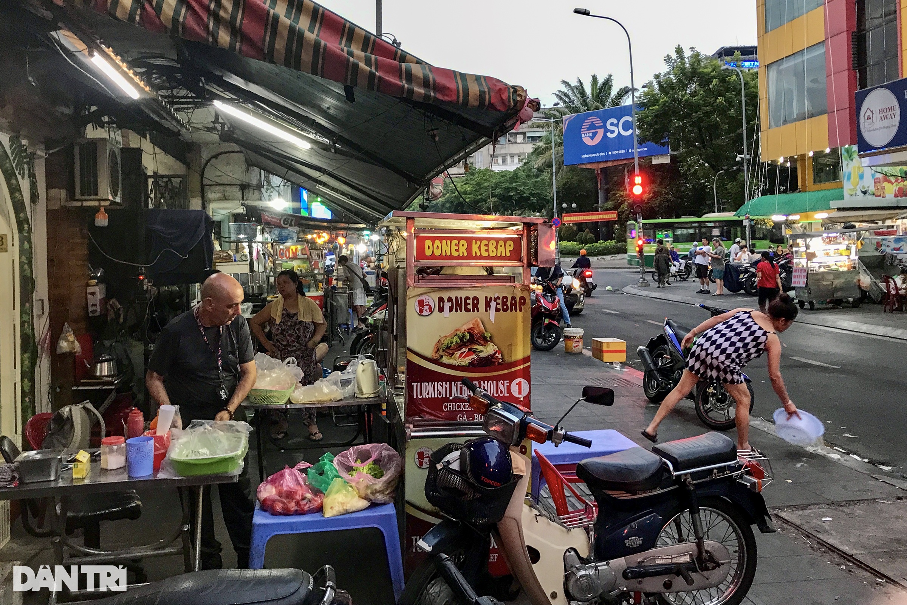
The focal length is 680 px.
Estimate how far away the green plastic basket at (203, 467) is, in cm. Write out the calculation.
Edges: (168, 464), (248, 447)
Physical span ≈ 41.5 cm
Span in pixels = √((248 − 168)² + (464 − 447)²) = 82 px
Depth = focal length × physical span ÷ span in pixels = 680 × 41.5 ÷ 82 = 344.1 cm
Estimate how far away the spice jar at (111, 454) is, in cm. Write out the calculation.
Edges: (113, 436), (113, 469)
Physical span ≈ 17.3 cm
Span in pixels = 469 − 436 = 33 px
Depth = focal length × physical span ÷ span in pixels = 680 × 17.3 ÷ 33 = 356.5 cm
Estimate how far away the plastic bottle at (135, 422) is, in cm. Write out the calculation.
Edges: (136, 407), (135, 437)
Physical span ≈ 16.8 cm
Span in pixels = √((136 − 135)² + (437 − 407)²) = 30 px
Depth = focal length × physical span ÷ span in pixels = 680 × 16.8 ÷ 30 = 380.8 cm
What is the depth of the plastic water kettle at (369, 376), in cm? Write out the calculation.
Edges: (367, 359), (367, 397)
Physical span ≈ 30.0 cm
Span in pixels = 397 − 359 = 38 px
Depth = focal length × physical span ÷ span in pixels = 680 × 30.0 ÷ 38 = 536.8 cm
